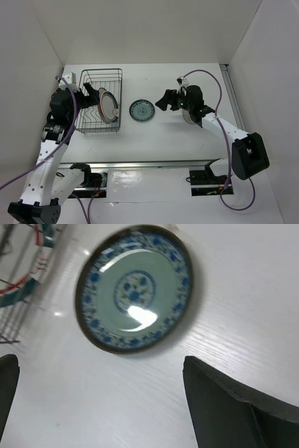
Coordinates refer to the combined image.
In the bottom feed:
the teal-blue plate at column 134, row 288 lateral position vs fingertips - Right by 1.3 inches
the teal-blue plate at column 134, row 288 z-depth - 13.2 inches
